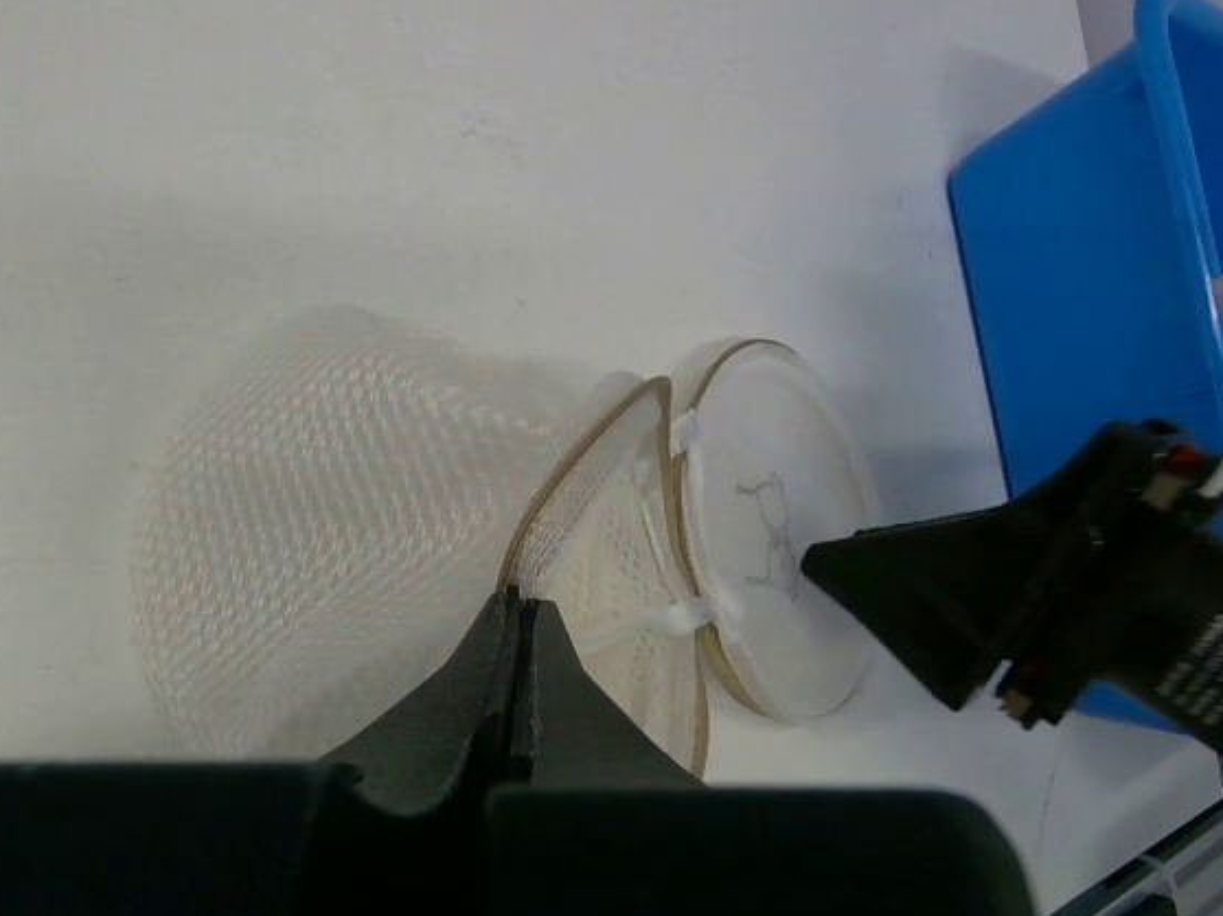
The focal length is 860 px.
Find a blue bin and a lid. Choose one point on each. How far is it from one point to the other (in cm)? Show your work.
Blue bin: pixel (1101, 211), depth ~ 42.4 cm
Lid: pixel (774, 483), depth ~ 37.6 cm
Difference in the image plane ~ 22.4 cm
Depth difference = 42.4 - 37.6 = 4.8 cm
Distance = sqrt(difference in the image plane**2 + depth difference**2) = sqrt(22.4**2 + 4.8**2) = 22.9 cm
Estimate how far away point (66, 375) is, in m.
0.232
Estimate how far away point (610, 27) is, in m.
0.367
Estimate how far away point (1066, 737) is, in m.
0.500
